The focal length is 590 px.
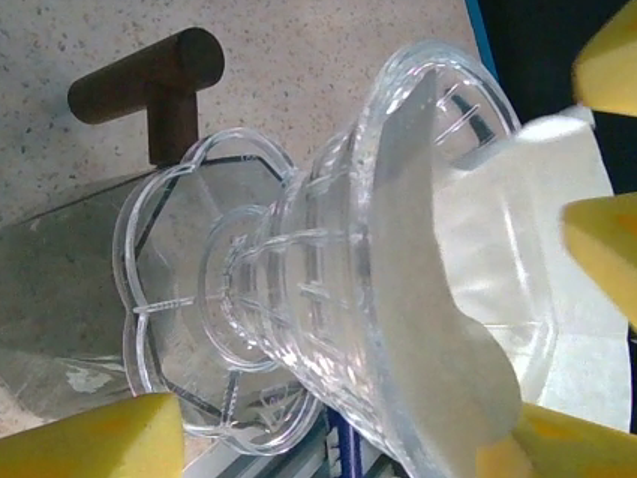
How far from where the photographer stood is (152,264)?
0.501 feet

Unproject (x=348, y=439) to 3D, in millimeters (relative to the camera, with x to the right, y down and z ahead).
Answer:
(17, 113, 335)

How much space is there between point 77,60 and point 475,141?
0.596 feet

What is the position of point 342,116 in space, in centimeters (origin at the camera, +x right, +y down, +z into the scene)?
(1.7, -8.5, 40.3)

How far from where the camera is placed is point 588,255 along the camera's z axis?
0.105 metres

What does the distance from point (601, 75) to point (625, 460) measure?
0.079 meters

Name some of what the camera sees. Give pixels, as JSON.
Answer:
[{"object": "smoky glass server", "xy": [27, 319]}]

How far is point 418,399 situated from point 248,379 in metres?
0.090

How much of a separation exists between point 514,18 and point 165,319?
2.046ft

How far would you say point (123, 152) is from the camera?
0.263 metres

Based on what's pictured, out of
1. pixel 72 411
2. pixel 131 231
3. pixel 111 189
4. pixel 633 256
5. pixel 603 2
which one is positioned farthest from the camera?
pixel 603 2

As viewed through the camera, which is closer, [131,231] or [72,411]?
[131,231]

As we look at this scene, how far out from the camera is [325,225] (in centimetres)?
10.7

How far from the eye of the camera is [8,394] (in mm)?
213

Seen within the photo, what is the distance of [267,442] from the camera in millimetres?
175

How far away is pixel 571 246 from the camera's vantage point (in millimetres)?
109

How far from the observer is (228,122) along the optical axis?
317mm

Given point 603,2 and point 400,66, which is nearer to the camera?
point 400,66
